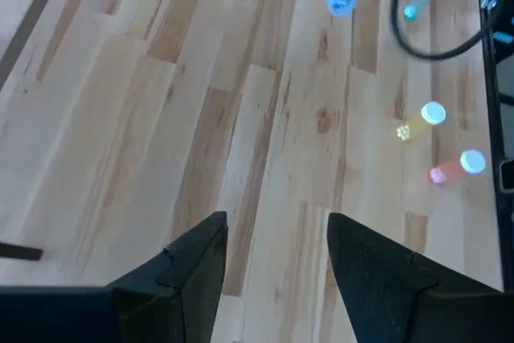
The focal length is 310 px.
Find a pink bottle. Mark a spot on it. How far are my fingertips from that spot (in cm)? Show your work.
Where the fingertips would meet: pixel (284, 228), depth ≈ 11.0 cm
Pink bottle: pixel (455, 170), depth ≈ 36.2 cm
Forward = object depth - fingertip depth = 36.2 - 11.0 = 25.2 cm
Right of the fingertips ≈ 22.6 cm
Down from the fingertips ≈ -2.4 cm
Total distance = √(forward² + right² + down²) = √(25.2² + 22.6² + (-2.4)²) = 33.9 cm
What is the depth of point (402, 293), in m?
0.066
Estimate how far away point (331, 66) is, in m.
0.426
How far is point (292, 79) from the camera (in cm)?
40.7
